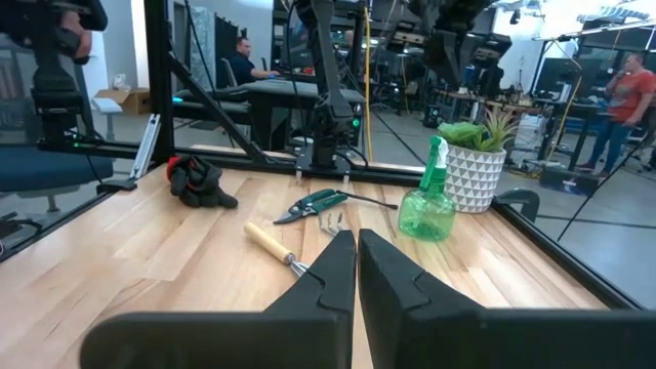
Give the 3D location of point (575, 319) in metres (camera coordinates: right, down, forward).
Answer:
(0.027, 0.014, 0.035)

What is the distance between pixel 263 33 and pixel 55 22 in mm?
4587

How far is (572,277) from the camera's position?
0.47 m

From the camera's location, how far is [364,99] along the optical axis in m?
1.26

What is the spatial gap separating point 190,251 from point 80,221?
0.18 m

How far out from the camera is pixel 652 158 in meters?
5.11

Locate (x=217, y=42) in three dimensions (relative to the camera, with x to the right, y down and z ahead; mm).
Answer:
(-1629, -2189, 5005)

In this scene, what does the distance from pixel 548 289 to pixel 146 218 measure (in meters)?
0.58

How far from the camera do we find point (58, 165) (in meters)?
1.48

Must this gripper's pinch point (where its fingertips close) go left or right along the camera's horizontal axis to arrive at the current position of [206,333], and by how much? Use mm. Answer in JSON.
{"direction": "left", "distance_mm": 23}

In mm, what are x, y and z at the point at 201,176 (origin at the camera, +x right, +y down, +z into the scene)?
(-211, -17, 563)

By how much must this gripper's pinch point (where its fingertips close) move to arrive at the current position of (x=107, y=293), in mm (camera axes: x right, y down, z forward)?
(-237, 92, 232)

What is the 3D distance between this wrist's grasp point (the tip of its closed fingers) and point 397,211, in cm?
53.5

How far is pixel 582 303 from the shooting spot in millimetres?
411

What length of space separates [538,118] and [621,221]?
2179 mm

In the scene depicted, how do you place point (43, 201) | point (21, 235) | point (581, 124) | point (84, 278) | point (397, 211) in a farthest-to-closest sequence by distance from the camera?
point (581, 124)
point (43, 201)
point (397, 211)
point (21, 235)
point (84, 278)

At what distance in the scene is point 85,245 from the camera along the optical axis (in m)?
0.42

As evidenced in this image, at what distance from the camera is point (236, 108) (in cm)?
122.4

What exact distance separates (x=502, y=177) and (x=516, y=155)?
3.675 ft

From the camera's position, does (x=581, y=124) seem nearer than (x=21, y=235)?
No

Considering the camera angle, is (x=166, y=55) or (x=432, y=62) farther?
(x=166, y=55)

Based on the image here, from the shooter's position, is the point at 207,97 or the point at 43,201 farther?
the point at 43,201

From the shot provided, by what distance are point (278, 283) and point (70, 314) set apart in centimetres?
20.2

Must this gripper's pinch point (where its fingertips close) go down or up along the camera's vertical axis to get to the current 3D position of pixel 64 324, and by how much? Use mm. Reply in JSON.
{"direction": "down", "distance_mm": 107}

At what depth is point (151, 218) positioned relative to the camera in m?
0.50

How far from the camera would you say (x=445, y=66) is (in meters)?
0.47

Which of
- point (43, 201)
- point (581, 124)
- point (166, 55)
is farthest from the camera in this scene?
point (581, 124)
